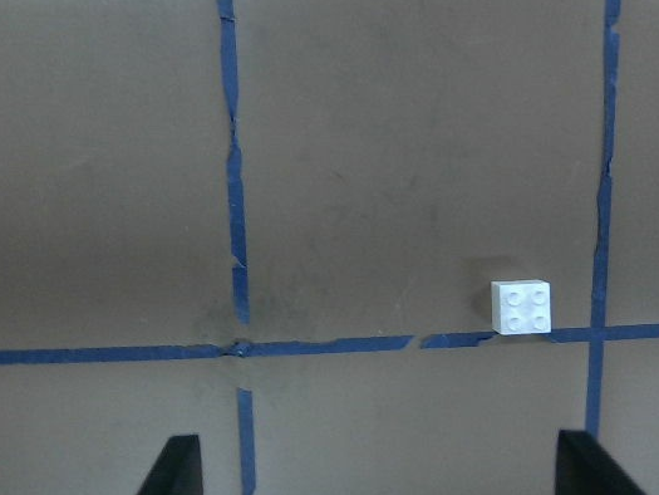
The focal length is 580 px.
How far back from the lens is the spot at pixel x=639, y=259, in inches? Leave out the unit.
15.0
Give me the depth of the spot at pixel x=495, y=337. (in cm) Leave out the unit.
38.9
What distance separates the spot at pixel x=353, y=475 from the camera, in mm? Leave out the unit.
405
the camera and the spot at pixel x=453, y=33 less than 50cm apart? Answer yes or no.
Yes
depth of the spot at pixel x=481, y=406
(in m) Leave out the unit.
0.397
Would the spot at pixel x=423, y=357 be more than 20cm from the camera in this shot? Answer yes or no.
Yes
